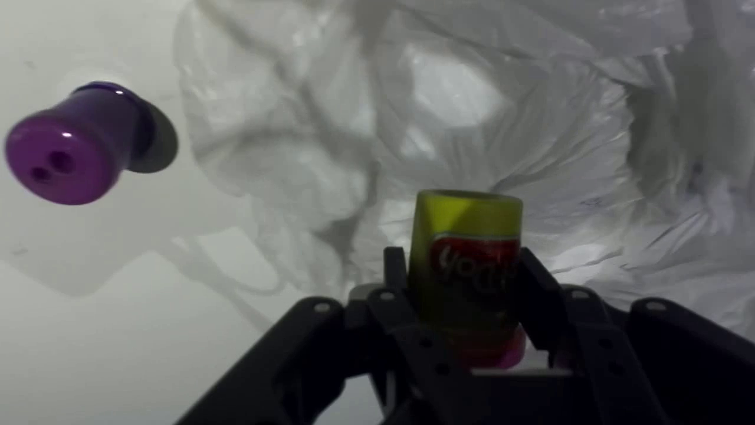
The purple shaker is approximately 5 centimeters in width.
Straight-line distance, the purple shaker at (85, 139) to the small jar at (466, 265): 18 centimeters.
Between the purple shaker and the small jar, the one more in the foreground is the small jar.
